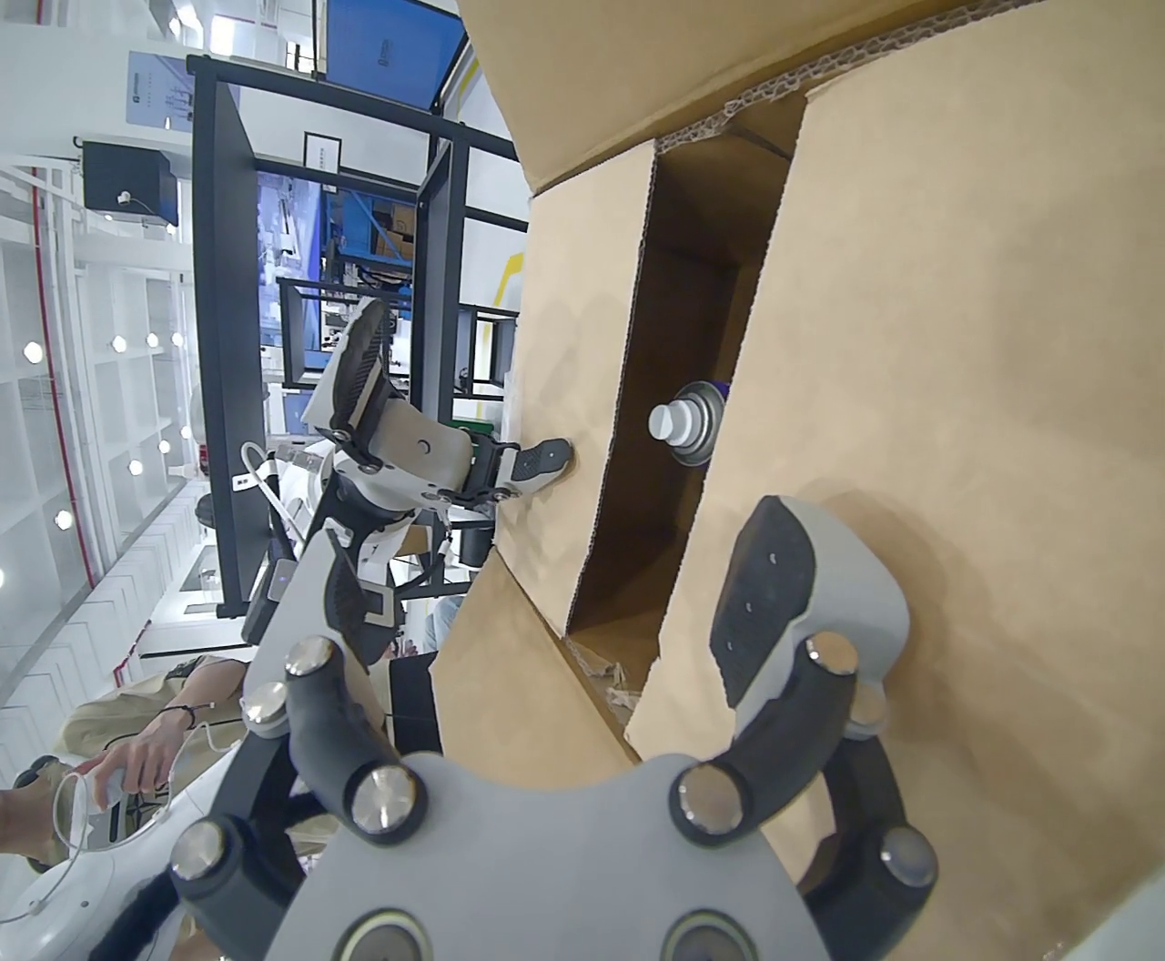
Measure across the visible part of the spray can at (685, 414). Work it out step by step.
Physical span ≈ 3.8 cm
Opposite edges: (675, 458), (694, 382)
Apparent span = √((694 - 675)² + (458 - 382)²) = 78 px
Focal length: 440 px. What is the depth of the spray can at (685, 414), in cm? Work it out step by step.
Distance from the camera = focal length × physical span / apparent span = 440 × 3.8 / 78 = 21.4 cm
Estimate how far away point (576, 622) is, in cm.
25.0
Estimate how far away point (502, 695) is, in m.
0.263
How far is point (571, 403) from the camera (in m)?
0.245
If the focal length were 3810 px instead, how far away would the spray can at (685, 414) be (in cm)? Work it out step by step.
Distance from the camera = focal length × physical span / apparent span = 3810 × 3.8 / 78 = 185.6 cm
